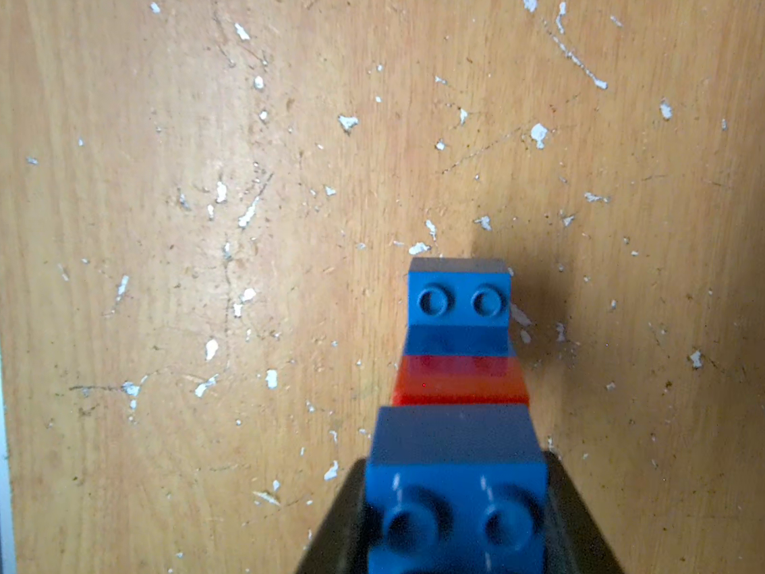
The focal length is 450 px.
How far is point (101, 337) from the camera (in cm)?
20.3
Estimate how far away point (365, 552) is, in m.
0.077
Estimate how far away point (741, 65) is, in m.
0.181
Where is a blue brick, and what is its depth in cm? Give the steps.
Position in the image: (457, 472)
Opposite edges: (376, 518), (541, 516)
Span in pixels = √((541 - 376)² + (518 - 516)²) = 165 px
Actual span ≈ 2.7 cm
Depth = focal length × actual span / span in pixels = 450 × 2.7 / 165 = 7.4 cm
